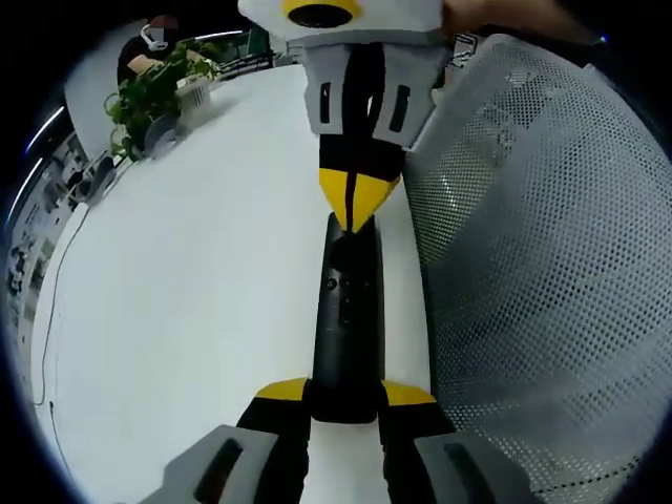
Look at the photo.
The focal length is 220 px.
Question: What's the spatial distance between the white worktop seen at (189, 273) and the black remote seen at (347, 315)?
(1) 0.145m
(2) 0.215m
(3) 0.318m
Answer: 1

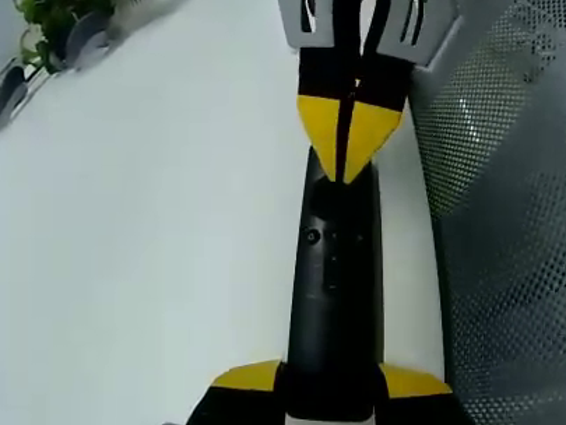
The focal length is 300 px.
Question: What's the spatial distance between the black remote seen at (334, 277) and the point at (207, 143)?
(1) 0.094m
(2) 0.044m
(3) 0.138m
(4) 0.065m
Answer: 3

